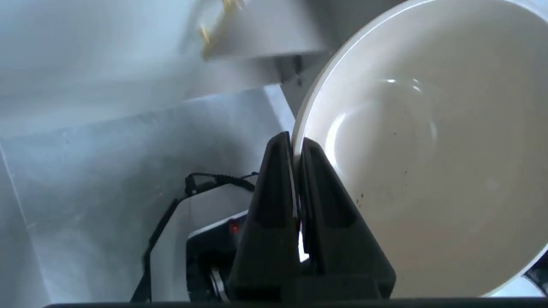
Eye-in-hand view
[request] Would point <449, 115> be more than 0.3 m from the camera in this shot?
1. No
2. Yes
[reply] 1
[request] I need to know which is nearer the camera, point <294, 85> or point <157, 293>.
1. point <157, 293>
2. point <294, 85>
[reply] 1
[request] Work out which of point <4, 255> and point <59, 149> is closer to the camera.
1. point <59, 149>
2. point <4, 255>
[reply] 2
[request] Distance, point <294, 85> to point <2, 204>?
1. 3.18 m
2. 0.85 m
3. 1.32 m
4. 2.05 m
[reply] 2
[request] Measure point <4, 255> to point <157, 293>, straight line.
1. 0.35 m
2. 0.69 m
[reply] 1
[request] distance point <449, 115> and point <3, 234>
1. 1.37 m
2. 0.89 m
[reply] 2
[request] Depth reading at point <3, 234>?
1. 1.55 m
2. 0.99 m
3. 0.64 m
[reply] 3
